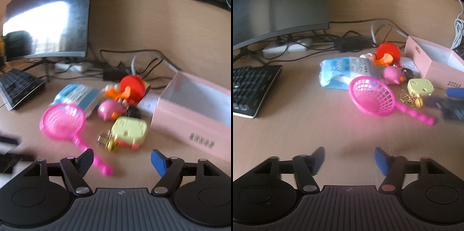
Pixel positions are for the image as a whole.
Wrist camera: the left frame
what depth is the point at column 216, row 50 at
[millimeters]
264
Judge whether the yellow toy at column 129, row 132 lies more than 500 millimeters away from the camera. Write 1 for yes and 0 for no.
0
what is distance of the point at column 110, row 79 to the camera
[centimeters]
41.0
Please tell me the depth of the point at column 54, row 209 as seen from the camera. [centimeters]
4.0
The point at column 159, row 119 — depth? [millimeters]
220
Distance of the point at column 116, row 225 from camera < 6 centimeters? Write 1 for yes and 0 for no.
1
